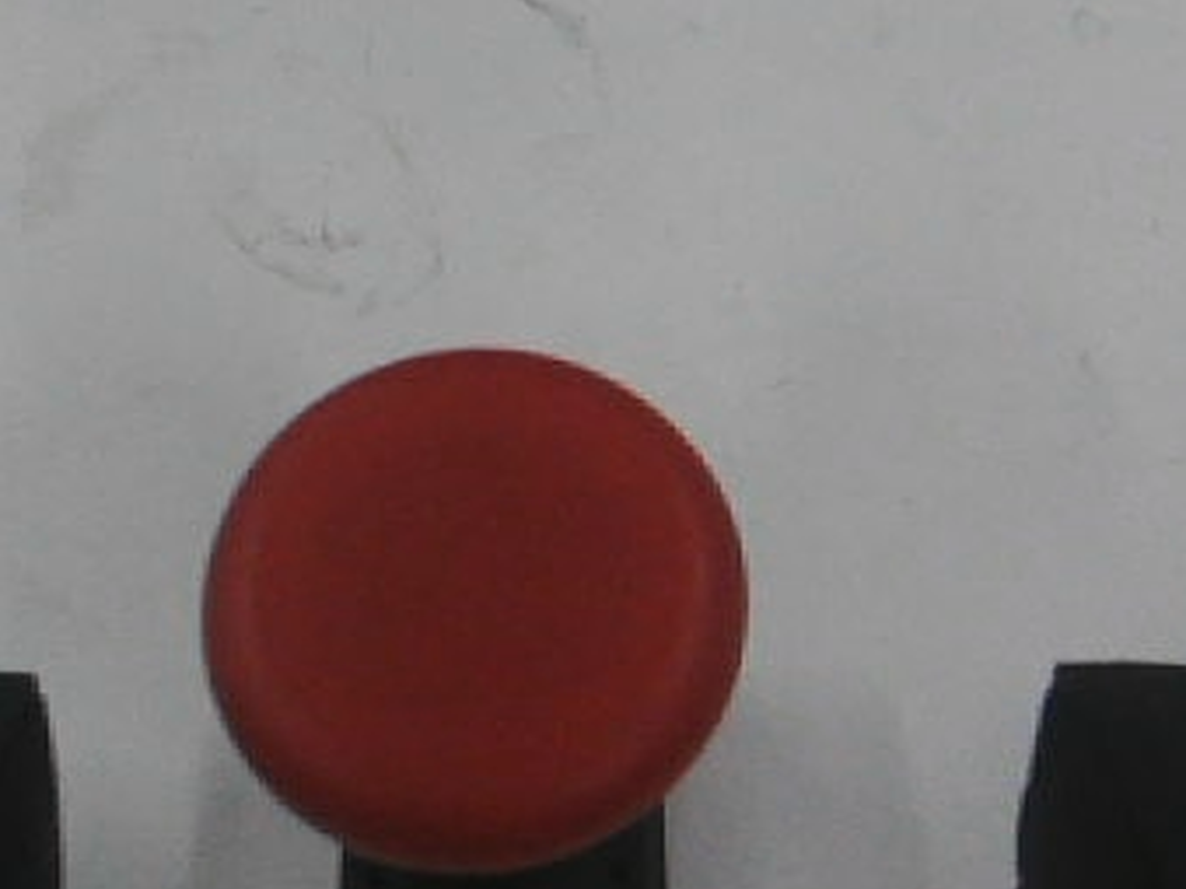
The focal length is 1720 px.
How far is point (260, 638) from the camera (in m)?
0.120
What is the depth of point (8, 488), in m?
0.209
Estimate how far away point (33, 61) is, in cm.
23.9
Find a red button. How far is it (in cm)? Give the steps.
Pixel: (477, 586)
Edge pixels: (208, 610), (743, 610)
Span in pixels = 743 - 208 = 535 px
Real span ≈ 3.8 cm
Distance from the camera = focal length * real span / span in pixels = 1720 * 3.8 / 535 = 12.2 cm
